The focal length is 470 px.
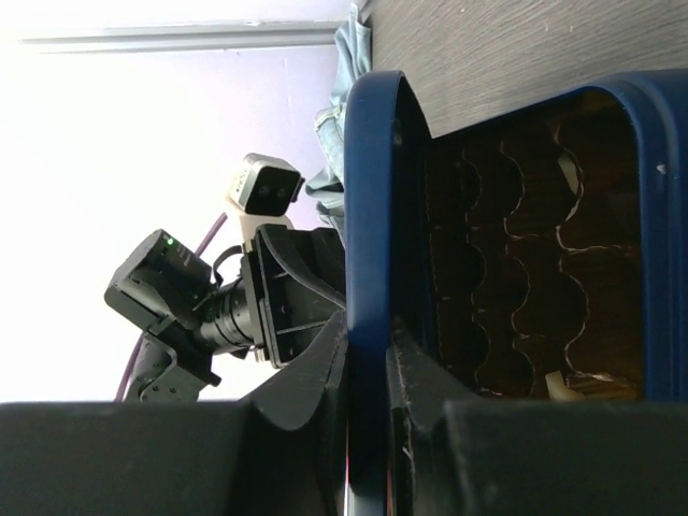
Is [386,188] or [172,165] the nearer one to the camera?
[386,188]

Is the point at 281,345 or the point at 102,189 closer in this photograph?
the point at 281,345

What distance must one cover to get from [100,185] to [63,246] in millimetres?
118

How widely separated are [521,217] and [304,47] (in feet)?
2.245

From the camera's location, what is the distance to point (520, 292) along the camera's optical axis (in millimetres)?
224

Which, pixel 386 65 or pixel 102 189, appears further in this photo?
pixel 102 189

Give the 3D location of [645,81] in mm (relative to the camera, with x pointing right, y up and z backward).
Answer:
(81, 48, -119)

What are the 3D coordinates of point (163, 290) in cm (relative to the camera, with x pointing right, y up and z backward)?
(-13.8, -2.5, -36.8)

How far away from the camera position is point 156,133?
772 mm

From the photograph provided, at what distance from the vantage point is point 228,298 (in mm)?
375

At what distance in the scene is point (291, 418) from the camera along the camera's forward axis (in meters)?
0.066

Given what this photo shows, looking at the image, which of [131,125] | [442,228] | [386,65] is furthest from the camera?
[131,125]

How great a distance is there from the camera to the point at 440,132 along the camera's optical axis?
39.4 centimetres

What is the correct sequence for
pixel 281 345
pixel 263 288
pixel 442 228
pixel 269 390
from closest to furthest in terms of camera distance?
pixel 269 390 < pixel 442 228 < pixel 281 345 < pixel 263 288

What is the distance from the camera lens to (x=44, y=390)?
2.734 ft

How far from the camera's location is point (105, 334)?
82.9 centimetres

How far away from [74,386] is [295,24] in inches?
28.35

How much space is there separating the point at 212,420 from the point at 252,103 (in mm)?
809

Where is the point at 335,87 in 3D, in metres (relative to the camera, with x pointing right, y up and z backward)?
(-0.011, 0.271, -0.744)

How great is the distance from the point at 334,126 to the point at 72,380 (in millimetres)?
637

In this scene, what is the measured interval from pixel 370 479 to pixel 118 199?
2.576 ft

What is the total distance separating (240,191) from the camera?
35.9 cm

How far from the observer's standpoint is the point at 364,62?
0.603m
